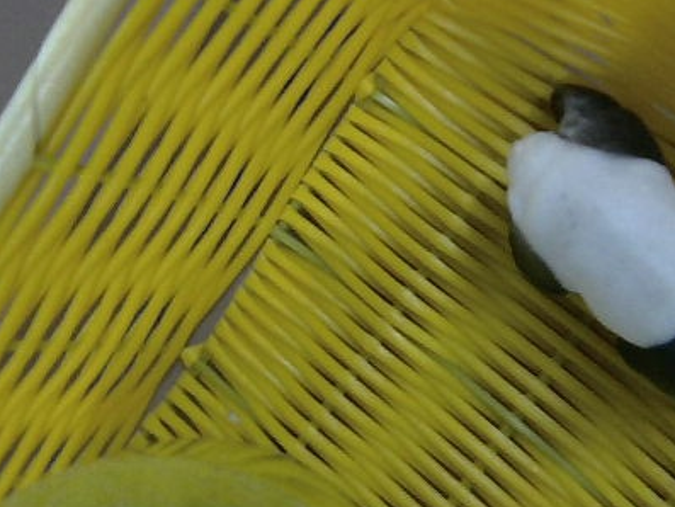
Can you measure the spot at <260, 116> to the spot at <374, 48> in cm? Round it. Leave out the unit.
3
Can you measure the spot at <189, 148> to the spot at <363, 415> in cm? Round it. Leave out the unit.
8
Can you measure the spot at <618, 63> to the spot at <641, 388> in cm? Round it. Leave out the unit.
7
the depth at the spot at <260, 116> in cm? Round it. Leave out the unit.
18
